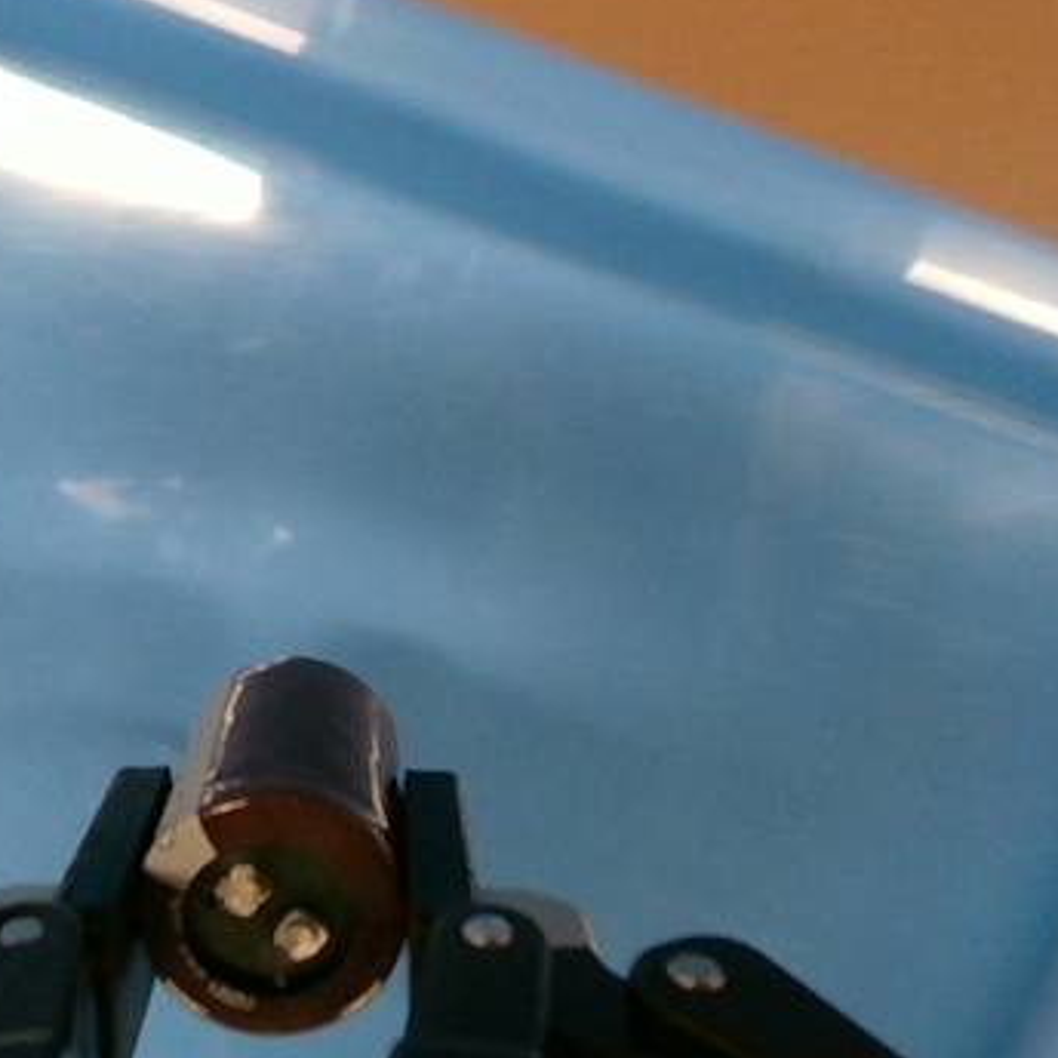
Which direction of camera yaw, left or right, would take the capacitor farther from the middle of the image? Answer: right
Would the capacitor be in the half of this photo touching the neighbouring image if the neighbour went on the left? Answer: yes
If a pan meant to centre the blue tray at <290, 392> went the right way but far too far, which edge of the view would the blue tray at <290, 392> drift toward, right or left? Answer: right
